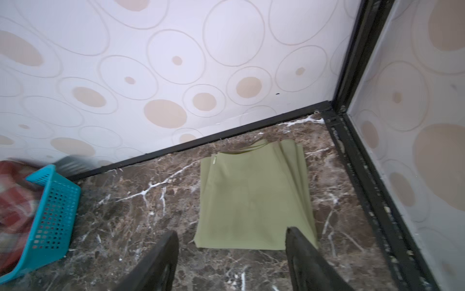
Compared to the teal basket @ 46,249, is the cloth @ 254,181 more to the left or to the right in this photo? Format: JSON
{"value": "right"}

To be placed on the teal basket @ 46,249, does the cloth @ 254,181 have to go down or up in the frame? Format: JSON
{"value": "down"}

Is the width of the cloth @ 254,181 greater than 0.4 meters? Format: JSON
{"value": false}

